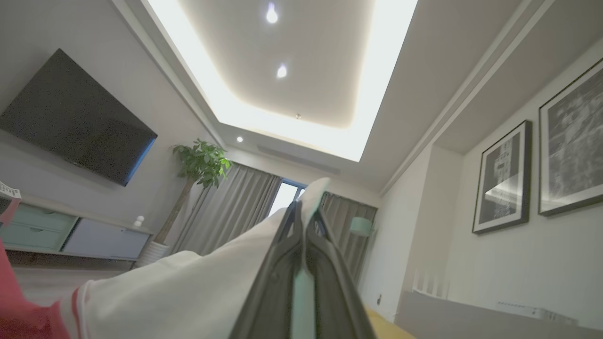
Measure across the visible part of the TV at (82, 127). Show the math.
True size ~ 69.9 cm
Edges: (58, 155), (111, 94)
Size in the image = sqrt((111 - 58)**2 + (155 - 94)**2) = 81 px
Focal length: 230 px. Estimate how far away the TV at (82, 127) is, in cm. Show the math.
Depth = focal length * true size / size in the image = 230 * 69.9 / 81 = 198.5 cm
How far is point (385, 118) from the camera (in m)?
2.360
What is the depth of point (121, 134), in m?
2.352
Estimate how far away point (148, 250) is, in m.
2.926
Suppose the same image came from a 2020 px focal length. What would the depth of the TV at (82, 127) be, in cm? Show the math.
Depth = focal length * true size / size in the image = 2020 * 69.9 / 81 = 1743.2 cm
